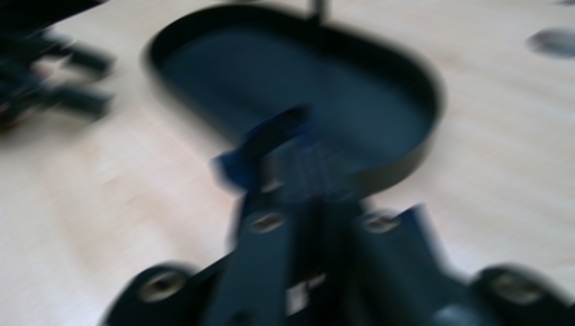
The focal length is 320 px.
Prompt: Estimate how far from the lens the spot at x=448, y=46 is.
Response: 0.32 m

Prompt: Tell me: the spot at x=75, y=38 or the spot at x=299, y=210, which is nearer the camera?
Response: the spot at x=299, y=210

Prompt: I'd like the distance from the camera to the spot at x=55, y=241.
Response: 0.21 m

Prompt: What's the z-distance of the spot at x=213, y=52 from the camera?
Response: 0.35 m

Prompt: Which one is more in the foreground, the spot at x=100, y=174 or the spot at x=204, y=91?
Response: the spot at x=100, y=174

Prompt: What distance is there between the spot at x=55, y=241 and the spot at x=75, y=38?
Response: 0.33 m

